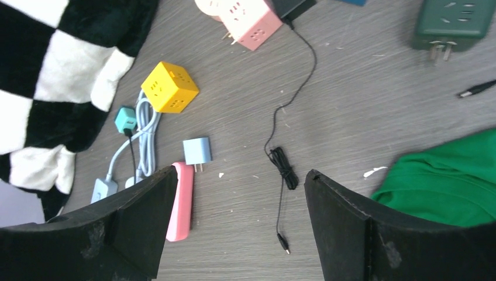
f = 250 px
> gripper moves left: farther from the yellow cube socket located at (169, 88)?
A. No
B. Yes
A
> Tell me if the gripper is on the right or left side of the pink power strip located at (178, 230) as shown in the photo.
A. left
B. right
B
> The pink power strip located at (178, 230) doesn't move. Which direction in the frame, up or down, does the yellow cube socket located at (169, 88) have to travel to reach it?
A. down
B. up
A
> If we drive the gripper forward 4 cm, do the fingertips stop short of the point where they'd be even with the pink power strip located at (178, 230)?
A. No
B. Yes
B
